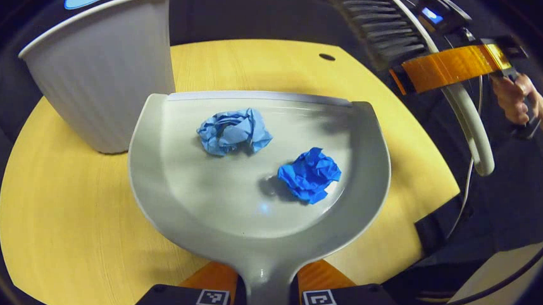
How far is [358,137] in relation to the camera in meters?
0.176

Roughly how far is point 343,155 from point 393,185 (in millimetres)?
147

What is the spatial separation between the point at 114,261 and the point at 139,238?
0.160 ft

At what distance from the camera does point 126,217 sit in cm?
17.3

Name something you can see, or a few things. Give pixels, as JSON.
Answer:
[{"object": "bin", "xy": [104, 77]}]

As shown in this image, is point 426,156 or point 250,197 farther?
point 426,156

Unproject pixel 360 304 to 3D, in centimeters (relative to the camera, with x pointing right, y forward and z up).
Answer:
(3.9, 5.5, -7.0)

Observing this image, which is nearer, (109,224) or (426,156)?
(109,224)

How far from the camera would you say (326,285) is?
0.081 m

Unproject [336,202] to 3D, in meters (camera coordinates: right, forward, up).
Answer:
(0.054, 0.156, -0.045)

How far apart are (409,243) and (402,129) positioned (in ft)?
0.779

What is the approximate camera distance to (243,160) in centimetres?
16.9

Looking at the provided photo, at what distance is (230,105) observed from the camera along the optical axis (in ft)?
0.590

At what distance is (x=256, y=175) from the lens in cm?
16.6

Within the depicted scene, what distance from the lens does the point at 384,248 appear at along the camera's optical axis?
0.195 metres

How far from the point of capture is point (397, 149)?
298 millimetres

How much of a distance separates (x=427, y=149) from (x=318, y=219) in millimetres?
322
